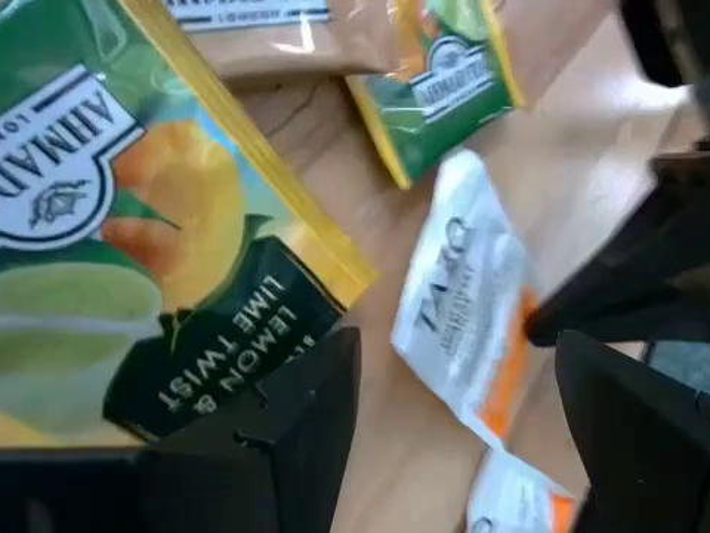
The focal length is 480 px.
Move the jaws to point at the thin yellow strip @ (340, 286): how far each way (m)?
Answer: Left 0.029 m and up 0.015 m
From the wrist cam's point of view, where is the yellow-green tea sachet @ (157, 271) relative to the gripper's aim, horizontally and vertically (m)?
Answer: Left 0.056 m and up 0.028 m
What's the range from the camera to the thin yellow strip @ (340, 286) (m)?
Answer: About 0.109 m
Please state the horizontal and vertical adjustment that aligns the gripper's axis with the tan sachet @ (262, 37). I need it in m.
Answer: Left 0.040 m and up 0.066 m
